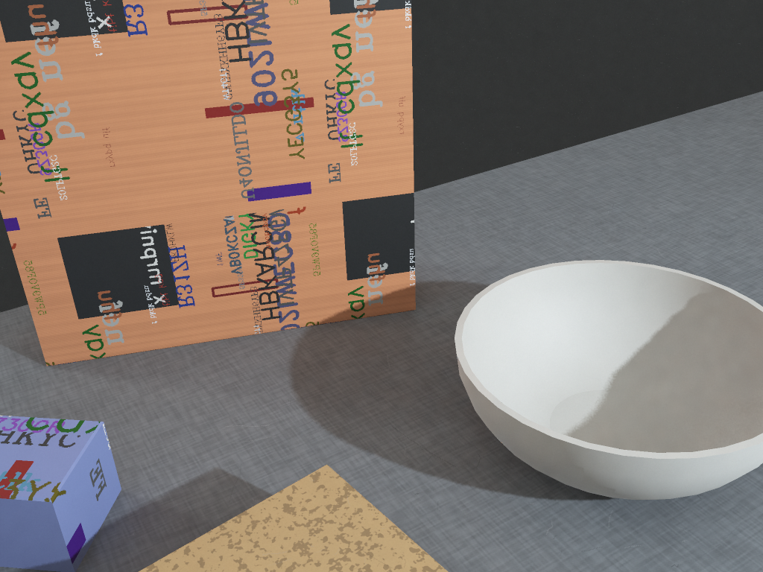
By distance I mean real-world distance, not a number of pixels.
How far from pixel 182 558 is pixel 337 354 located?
0.166 metres

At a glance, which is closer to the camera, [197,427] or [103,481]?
[103,481]

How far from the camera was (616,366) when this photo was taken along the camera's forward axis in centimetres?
38.7

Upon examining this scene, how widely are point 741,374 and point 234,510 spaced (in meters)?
0.222

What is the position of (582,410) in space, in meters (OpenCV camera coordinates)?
(0.090, 0.056, 0.366)

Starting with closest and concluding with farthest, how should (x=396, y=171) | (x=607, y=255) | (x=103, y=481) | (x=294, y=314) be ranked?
(x=103, y=481)
(x=396, y=171)
(x=294, y=314)
(x=607, y=255)

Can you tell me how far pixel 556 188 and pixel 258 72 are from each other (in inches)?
11.14

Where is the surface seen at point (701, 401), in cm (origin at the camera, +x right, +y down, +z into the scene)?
(14.1, 5.1, 36.1)

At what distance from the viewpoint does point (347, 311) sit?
440 mm

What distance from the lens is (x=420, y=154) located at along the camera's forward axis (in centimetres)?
244.2

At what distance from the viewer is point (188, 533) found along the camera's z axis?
0.317m

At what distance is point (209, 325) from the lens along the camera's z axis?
42.5cm

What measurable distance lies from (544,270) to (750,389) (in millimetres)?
102

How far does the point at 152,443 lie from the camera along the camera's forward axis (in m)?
0.362

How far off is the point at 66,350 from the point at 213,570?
19.4 centimetres

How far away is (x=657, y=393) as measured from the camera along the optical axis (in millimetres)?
373

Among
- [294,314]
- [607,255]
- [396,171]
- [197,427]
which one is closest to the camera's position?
[197,427]

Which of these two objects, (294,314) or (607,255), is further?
(607,255)

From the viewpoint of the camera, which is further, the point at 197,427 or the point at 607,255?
the point at 607,255

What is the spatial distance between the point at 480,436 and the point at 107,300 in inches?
7.63

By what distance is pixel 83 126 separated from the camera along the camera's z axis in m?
0.361

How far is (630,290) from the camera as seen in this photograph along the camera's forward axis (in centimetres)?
39.0

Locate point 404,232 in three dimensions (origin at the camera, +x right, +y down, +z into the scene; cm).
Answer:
(1.2, -2.8, 42.4)
